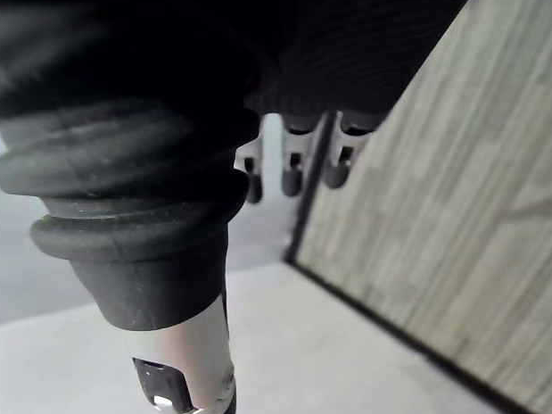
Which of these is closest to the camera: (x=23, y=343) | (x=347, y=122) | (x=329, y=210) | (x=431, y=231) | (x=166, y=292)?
(x=166, y=292)

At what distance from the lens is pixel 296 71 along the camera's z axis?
8.4cm

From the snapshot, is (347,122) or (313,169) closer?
(347,122)

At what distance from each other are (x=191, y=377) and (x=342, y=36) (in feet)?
0.37

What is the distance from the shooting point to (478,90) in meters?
0.57

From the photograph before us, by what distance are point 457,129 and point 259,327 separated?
0.62 m

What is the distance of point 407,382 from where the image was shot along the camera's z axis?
54.1cm

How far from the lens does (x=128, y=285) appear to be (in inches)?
2.56

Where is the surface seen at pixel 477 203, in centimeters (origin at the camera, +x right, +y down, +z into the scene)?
(43.3, -0.6, 58.9)

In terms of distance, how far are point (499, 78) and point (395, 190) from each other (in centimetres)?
29.8

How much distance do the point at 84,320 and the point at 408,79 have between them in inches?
26.92

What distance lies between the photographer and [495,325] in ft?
1.91

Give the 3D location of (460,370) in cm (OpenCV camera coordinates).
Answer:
(41.5, 36.8, 59.4)

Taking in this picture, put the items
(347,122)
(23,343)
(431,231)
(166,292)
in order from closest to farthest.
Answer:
(166,292) < (347,122) < (23,343) < (431,231)

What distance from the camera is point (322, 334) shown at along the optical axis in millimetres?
621

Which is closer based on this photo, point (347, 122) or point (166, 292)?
point (166, 292)

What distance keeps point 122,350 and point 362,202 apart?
2.222 feet

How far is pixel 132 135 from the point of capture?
49 millimetres

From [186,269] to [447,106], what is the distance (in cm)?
71.7

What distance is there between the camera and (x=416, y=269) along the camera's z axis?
0.70m

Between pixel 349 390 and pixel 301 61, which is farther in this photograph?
pixel 349 390

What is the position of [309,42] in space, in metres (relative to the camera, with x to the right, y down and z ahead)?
(0.009, -0.043, 0.073)

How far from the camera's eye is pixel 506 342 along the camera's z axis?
56.8 cm
